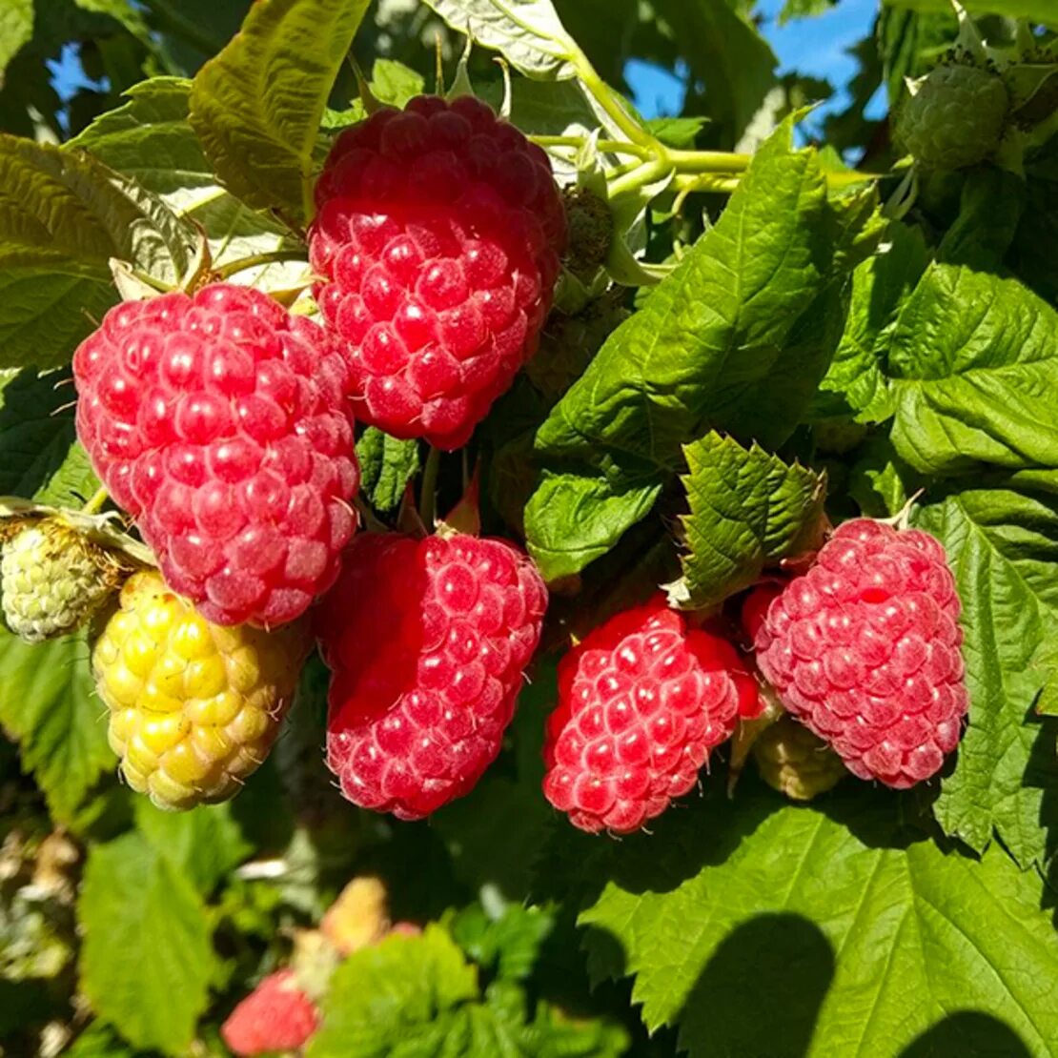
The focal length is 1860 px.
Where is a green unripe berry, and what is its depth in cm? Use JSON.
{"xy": [954, 116], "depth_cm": 17.7}
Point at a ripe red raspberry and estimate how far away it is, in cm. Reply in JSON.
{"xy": [436, 260], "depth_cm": 14.5}
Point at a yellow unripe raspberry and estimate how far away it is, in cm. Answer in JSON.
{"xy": [192, 693], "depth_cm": 15.4}
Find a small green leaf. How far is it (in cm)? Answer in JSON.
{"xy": [698, 357], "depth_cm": 14.7}
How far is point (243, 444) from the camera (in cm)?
13.6
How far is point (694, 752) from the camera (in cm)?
16.8
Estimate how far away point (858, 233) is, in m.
0.143
